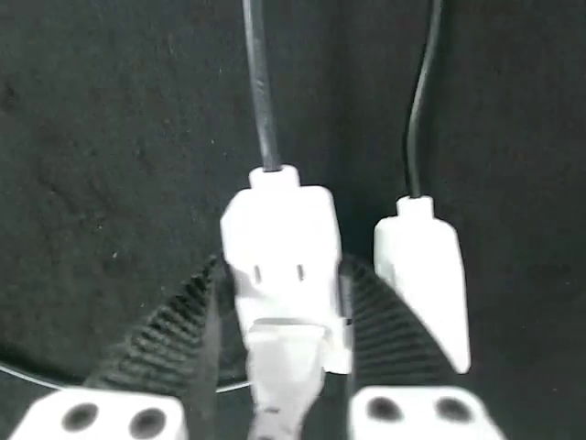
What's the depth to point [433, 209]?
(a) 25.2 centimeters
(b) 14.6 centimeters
(b) 14.6 centimeters

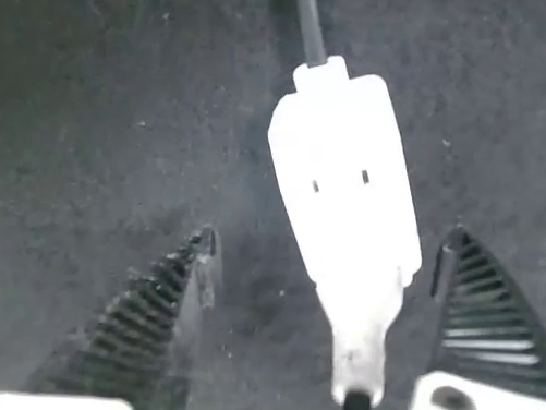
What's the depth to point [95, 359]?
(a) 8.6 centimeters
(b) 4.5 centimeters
(a) 8.6 centimeters

